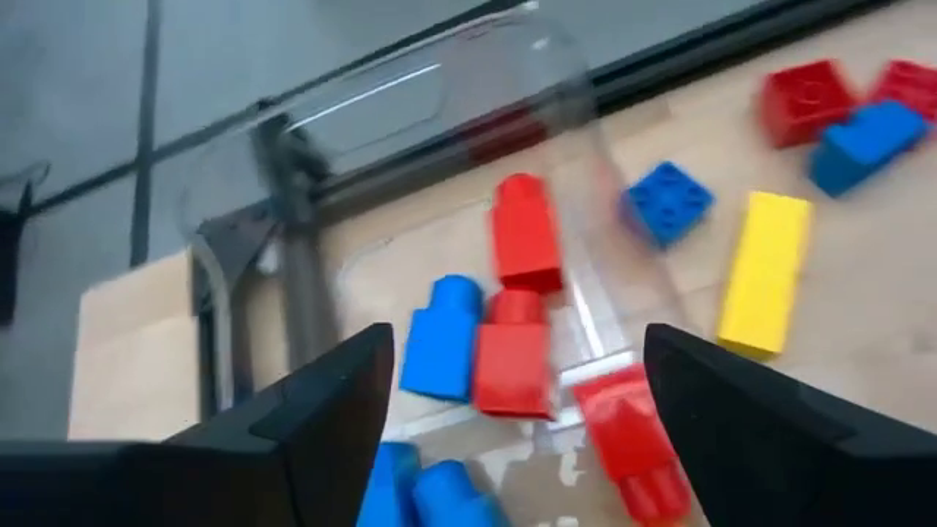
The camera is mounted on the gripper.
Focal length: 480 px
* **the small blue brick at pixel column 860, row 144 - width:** 2.3 centimeters.
